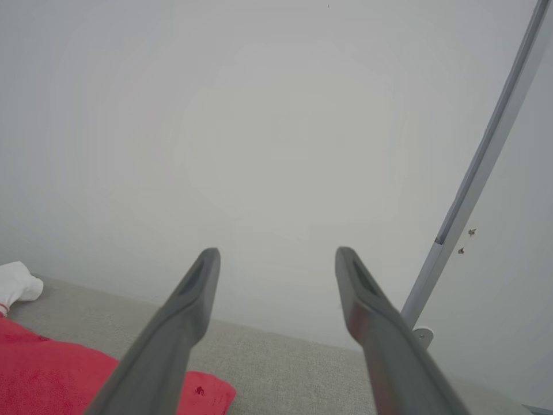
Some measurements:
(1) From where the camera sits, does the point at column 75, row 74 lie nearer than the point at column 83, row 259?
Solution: Yep
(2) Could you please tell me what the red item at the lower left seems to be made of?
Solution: Soft fabric
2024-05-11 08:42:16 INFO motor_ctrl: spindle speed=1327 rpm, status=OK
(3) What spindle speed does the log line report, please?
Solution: 1327 rpm
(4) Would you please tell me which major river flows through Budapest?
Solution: The Danube
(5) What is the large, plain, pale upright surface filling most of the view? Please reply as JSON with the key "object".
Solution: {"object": "wall"}
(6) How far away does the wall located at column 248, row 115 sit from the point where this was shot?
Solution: 406 millimeters
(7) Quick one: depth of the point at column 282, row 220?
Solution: 469 millimeters
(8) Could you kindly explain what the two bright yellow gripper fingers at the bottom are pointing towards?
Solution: The gripper fingers are actually grey rather than bright yellow, and they point towards the pale background.
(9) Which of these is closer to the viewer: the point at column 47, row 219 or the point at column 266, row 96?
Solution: The point at column 266, row 96
